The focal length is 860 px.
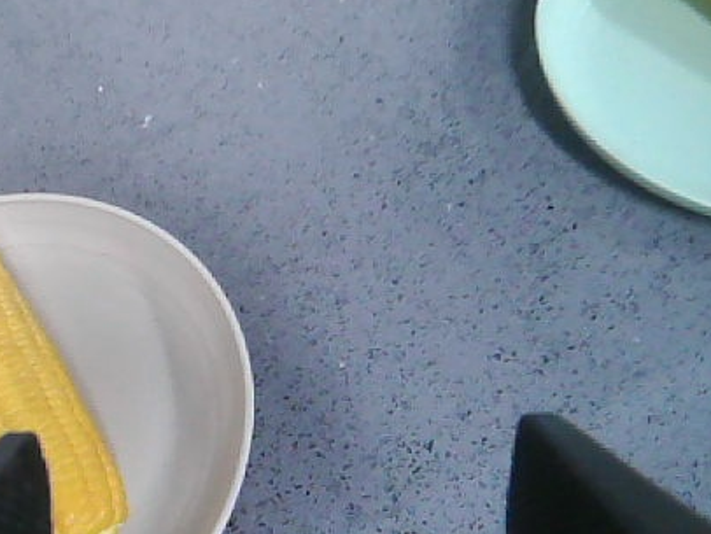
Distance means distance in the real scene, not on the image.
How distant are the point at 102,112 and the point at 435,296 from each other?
18.6cm

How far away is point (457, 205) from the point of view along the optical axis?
38.3cm

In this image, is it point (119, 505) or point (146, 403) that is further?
point (146, 403)

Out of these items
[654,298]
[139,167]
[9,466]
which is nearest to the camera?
[9,466]

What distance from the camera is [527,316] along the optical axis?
1.174 feet

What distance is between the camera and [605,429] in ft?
1.10

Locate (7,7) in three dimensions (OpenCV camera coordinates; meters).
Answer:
(-0.185, -0.138, 0.446)

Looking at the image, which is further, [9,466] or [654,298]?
[654,298]

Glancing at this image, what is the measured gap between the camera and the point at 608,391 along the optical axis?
1.124 feet

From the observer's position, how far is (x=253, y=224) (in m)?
0.38

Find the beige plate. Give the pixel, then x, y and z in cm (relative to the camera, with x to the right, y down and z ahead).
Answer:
(177,354), at (-7.1, 3.5, 34.1)

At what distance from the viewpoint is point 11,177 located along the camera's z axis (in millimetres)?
393

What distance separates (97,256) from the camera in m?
0.36

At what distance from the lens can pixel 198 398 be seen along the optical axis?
33.1 cm

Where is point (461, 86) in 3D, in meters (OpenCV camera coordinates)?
(0.050, -0.086, 0.416)

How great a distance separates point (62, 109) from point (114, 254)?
0.10 m

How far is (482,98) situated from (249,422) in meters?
0.20

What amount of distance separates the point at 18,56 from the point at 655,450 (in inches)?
13.64
